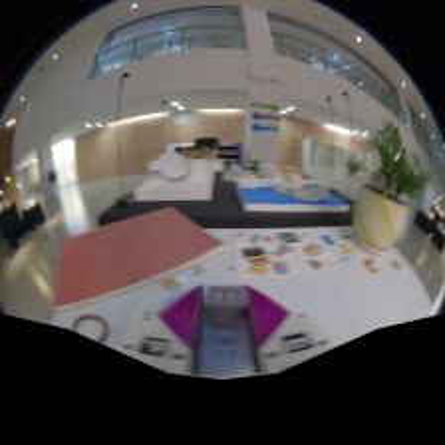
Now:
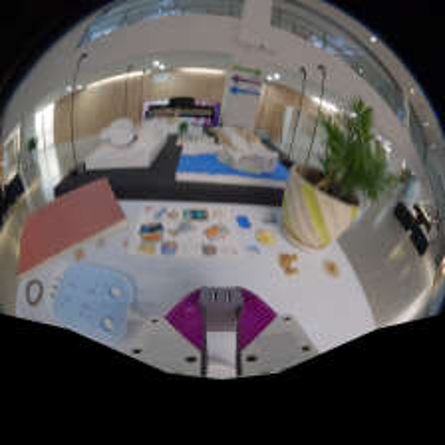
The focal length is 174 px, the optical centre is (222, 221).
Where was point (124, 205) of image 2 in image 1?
[212, 232]
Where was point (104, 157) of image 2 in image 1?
[158, 189]
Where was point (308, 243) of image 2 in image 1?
[380, 247]
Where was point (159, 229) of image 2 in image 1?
[261, 252]
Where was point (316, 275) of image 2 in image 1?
[389, 271]
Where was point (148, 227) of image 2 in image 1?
[250, 251]
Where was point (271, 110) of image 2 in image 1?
[288, 144]
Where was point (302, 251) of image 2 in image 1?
[375, 255]
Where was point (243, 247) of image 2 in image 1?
[337, 259]
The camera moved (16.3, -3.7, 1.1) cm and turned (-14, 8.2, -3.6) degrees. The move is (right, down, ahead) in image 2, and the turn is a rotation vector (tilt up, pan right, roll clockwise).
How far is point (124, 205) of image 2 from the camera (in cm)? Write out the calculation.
Match in image 1: (212, 232)
Lens distortion: too large to triangulate
Depth by eye: about 39.7 cm
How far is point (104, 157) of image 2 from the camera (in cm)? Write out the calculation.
Match in image 1: (158, 189)
Lens distortion: too large to triangulate
Depth by eye: about 58.5 cm
